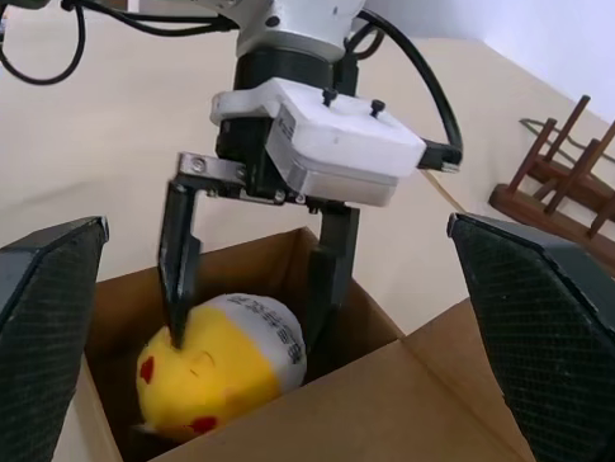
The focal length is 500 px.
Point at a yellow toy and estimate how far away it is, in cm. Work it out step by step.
Position in the image: (239, 359)
Opposite edges: (140, 400), (297, 321)
Apparent size = sqrt((297 - 140)^2 + (400 - 321)^2) = 176 px
Physical size ≈ 8.0 cm
Depth = focal length * physical size / apparent size = 500 * 8.0 / 176 = 22.7 cm
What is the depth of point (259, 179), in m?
0.213
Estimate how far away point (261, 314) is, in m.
0.237
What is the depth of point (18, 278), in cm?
6.9
